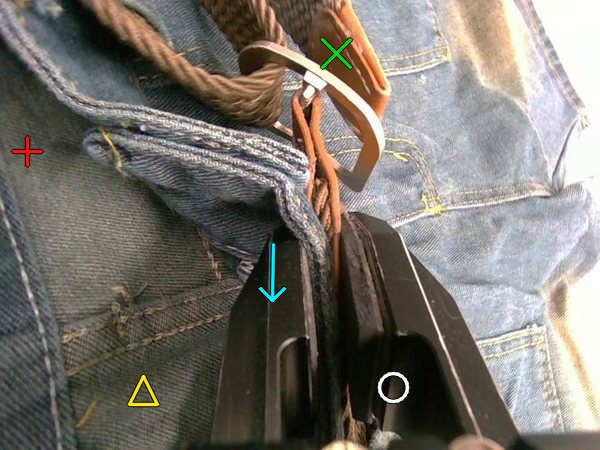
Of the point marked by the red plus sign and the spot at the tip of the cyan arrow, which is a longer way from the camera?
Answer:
point marked by the red plus sign
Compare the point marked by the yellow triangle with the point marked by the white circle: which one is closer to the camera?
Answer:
point marked by the white circle
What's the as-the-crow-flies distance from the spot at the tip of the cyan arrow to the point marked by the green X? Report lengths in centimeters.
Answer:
7.4
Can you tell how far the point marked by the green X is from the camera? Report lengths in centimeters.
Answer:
10.2
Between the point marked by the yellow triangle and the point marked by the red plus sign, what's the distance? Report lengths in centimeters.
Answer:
6.7
